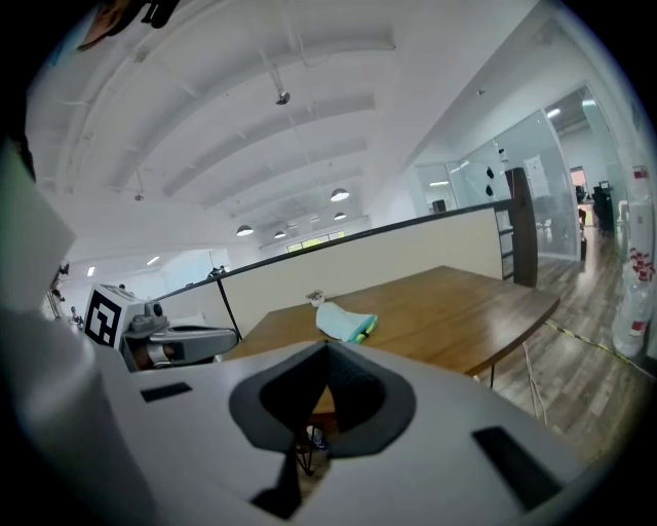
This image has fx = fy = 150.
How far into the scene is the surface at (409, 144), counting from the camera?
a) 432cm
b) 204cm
b
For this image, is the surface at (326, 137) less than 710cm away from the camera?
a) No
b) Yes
b
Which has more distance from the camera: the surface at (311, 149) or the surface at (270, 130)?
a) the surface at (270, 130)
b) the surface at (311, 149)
b
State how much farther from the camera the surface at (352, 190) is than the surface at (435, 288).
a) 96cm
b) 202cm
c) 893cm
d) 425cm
d
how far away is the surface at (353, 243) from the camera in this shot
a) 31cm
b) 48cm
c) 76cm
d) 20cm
c
